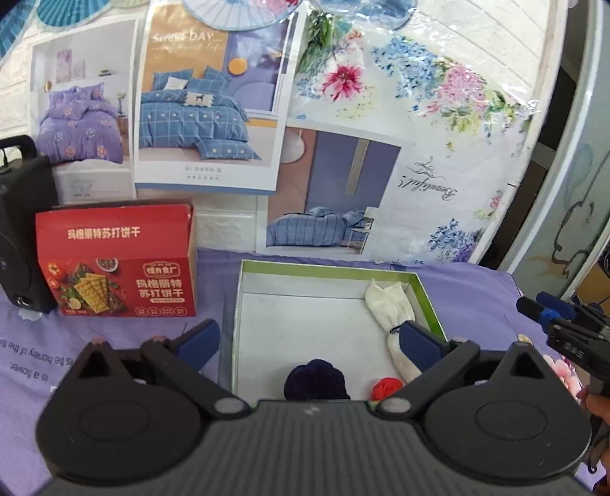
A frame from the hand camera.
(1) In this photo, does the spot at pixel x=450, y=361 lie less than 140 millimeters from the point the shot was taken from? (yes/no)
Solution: yes
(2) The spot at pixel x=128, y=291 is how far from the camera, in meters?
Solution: about 0.317 meters
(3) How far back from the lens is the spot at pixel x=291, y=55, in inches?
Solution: about 11.8 inches
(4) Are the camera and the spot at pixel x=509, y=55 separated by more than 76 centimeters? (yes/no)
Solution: no
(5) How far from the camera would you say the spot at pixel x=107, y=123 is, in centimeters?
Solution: about 28.8 centimeters
